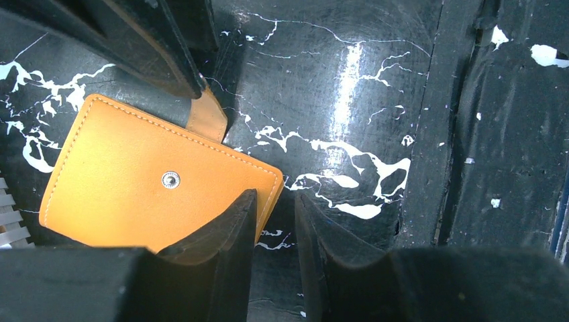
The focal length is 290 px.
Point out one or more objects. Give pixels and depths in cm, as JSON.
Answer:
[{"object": "card holder", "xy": [133, 181], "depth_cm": 14.3}]

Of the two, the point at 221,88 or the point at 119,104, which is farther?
the point at 221,88

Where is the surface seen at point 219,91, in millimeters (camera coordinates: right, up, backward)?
(-33, 40, -162)

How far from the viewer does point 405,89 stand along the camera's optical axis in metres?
0.165

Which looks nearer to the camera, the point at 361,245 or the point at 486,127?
the point at 361,245

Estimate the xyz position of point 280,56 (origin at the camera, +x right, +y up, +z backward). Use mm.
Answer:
(1, 60, -162)

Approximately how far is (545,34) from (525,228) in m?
0.115

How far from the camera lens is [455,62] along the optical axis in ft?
0.557

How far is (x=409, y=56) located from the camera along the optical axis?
0.164 m

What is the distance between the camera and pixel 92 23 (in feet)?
0.287

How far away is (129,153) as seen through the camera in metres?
0.143

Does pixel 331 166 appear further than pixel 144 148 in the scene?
Yes

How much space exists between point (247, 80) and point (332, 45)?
0.051m

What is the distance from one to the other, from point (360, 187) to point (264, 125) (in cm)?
6.5

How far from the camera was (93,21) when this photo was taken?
0.287 ft

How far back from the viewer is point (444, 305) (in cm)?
2.9

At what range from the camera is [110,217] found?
14.2 cm

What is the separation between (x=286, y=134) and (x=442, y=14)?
0.114 meters
